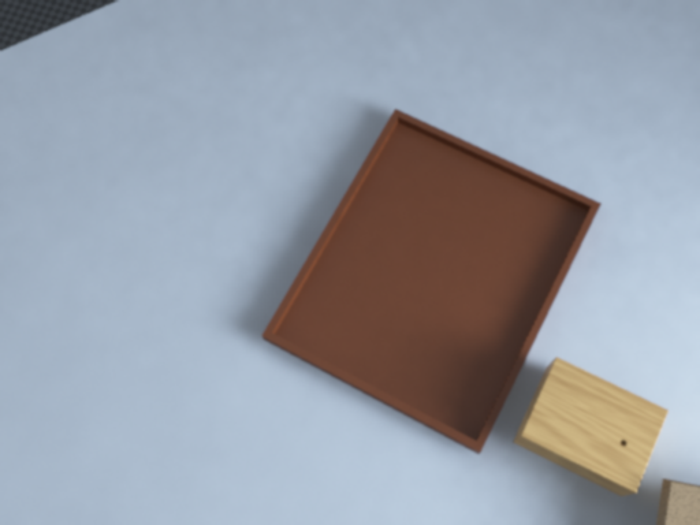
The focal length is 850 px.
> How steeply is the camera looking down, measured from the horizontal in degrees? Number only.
71
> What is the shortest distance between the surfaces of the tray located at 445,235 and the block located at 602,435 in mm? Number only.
15
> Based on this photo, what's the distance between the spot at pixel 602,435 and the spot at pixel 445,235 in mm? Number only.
176
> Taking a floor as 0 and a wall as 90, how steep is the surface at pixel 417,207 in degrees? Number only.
0
